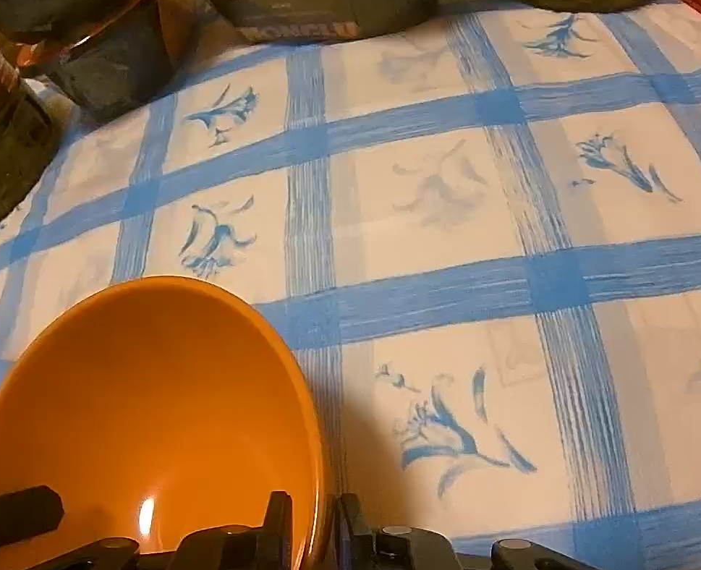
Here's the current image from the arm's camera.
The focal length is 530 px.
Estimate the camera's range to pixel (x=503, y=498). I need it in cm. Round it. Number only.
18
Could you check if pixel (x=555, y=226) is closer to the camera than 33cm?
yes
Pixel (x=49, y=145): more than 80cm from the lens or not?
no
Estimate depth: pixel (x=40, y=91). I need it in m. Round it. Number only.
0.47
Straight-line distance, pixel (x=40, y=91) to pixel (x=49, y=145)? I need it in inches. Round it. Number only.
4
